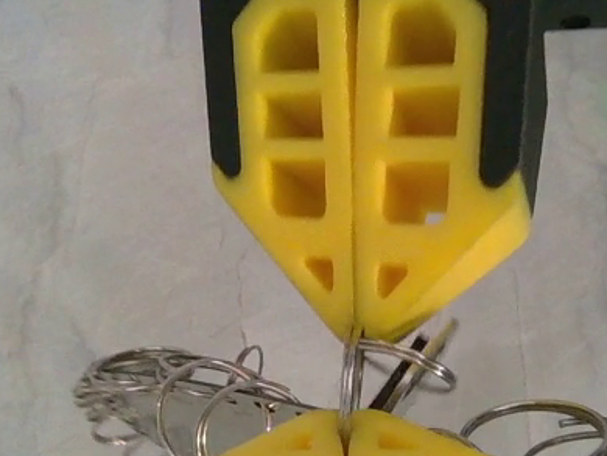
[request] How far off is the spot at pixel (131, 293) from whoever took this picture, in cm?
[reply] 35.2
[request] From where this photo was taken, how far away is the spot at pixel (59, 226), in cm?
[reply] 39.0
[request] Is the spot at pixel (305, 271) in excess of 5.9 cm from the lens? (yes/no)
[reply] yes
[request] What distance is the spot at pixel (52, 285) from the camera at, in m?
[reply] 0.363
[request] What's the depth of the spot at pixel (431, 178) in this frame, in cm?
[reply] 9.4
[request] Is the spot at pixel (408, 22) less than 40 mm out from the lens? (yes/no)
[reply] no
